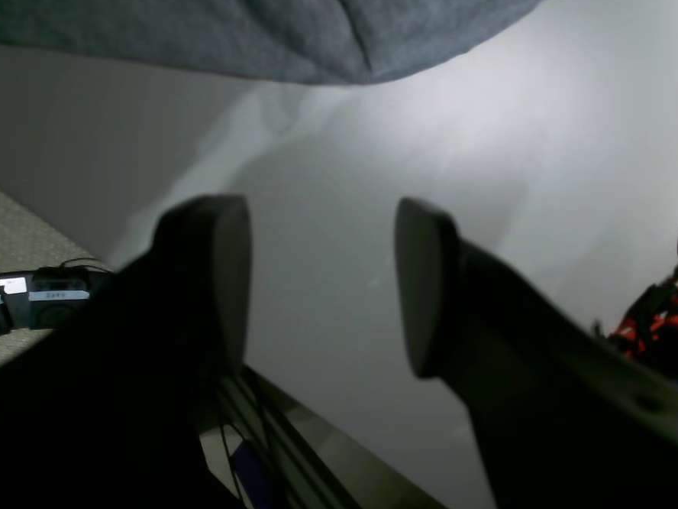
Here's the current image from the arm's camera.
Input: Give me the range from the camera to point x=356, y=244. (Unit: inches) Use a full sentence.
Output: Point x=356, y=244 appears at a camera distance of 10.6 in.
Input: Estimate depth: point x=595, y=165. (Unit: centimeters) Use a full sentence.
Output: In this image, the depth of point x=595, y=165 is roughly 43.3 cm.
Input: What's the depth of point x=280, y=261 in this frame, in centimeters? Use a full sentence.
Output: The estimated depth of point x=280, y=261 from the camera is 23.7 cm.
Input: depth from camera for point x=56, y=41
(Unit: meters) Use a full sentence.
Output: Relative to the camera, point x=56, y=41 sits at a depth of 0.145 m.
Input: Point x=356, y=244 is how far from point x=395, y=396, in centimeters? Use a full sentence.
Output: The Euclidean distance from point x=395, y=396 to point x=356, y=244 measures 15.2 cm.
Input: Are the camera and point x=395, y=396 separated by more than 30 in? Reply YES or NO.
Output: NO
